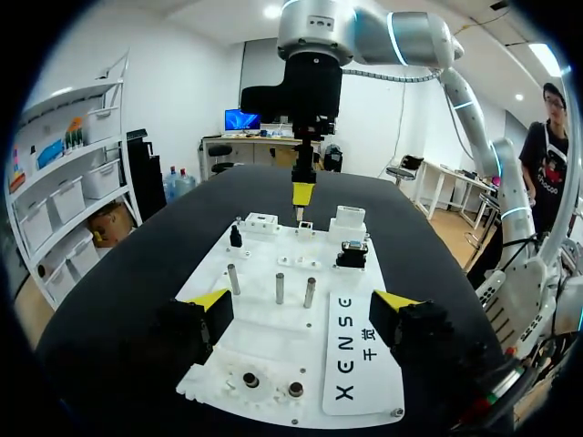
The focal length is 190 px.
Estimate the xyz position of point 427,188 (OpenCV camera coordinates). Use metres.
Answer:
(2.083, -0.551, 2.613)

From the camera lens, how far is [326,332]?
0.17 m

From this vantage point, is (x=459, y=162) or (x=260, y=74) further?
(x=260, y=74)

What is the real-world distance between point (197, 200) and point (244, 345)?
0.40 m

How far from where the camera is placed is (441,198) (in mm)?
2720

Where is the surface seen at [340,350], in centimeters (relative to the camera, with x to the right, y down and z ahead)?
(3.7, 12.0, 14.8)

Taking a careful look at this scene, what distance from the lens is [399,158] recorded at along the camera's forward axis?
2.67m

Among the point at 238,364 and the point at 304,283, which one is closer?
the point at 238,364

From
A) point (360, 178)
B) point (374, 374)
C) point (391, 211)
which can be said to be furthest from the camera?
point (360, 178)

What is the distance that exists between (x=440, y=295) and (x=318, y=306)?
0.19m

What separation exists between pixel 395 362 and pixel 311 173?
21.4 cm

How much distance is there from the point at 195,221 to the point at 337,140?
2807 mm

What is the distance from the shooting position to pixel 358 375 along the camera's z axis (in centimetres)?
12.3

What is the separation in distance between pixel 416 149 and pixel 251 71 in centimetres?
309.9

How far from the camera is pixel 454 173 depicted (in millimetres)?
1897

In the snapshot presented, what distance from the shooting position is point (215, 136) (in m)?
2.53

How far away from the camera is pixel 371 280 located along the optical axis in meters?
0.24

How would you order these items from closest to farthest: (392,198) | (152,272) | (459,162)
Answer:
(152,272) < (392,198) < (459,162)

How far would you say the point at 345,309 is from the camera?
19.4 centimetres

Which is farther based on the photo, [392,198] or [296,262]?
[392,198]

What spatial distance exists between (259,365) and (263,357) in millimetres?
11

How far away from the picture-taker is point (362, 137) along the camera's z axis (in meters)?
2.67

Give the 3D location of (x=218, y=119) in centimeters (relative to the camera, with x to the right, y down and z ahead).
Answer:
(-131.1, -164.2, 254.5)
